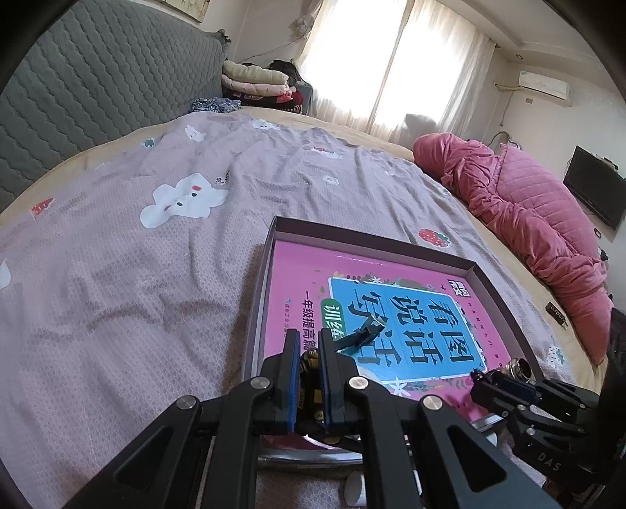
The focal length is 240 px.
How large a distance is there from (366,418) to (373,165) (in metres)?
0.699

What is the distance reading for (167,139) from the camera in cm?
38.8

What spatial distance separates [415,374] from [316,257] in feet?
0.504

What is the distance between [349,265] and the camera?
0.863ft

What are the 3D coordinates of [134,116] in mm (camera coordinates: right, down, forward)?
(-605, -538, 518)

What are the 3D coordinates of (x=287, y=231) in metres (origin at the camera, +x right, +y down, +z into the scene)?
(-0.025, -0.047, 0.260)

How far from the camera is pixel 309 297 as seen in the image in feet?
0.695

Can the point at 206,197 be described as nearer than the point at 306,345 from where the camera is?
No

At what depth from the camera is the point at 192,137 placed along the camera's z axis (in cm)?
48.4

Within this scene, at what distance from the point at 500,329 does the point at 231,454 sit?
0.326 metres

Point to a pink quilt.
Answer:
[527, 219]

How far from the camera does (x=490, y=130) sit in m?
2.088

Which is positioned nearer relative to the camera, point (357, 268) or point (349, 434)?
point (349, 434)

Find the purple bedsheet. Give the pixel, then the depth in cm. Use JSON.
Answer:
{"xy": [117, 281], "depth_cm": 16.1}

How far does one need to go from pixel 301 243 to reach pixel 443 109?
125.25 inches

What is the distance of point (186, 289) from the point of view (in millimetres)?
182

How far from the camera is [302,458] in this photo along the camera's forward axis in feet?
0.296

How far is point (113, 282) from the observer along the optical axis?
0.159m

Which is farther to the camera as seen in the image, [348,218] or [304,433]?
[348,218]
